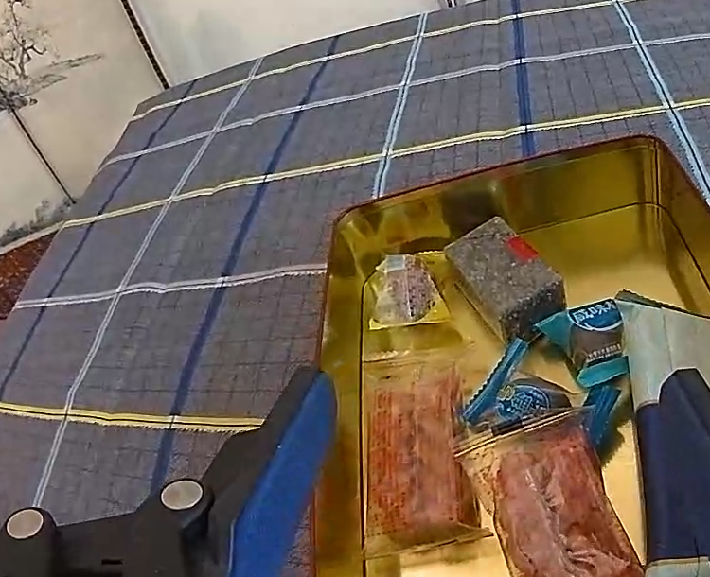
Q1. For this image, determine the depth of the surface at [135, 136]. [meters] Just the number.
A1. 0.644

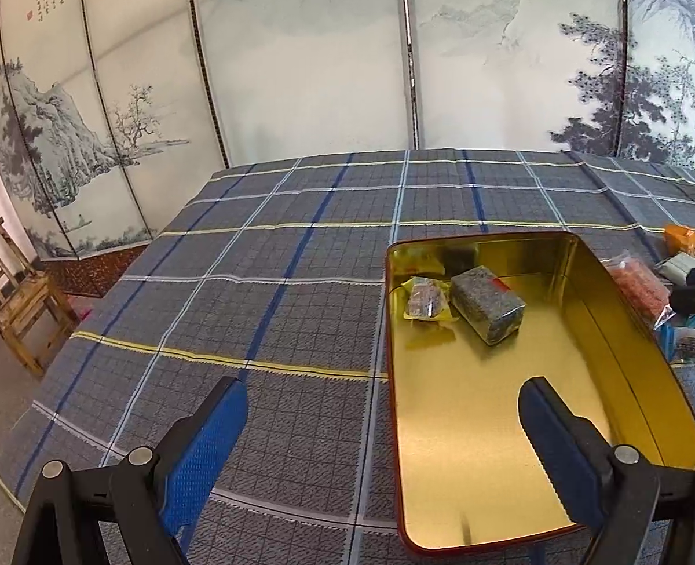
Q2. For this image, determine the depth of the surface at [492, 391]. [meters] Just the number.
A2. 0.219

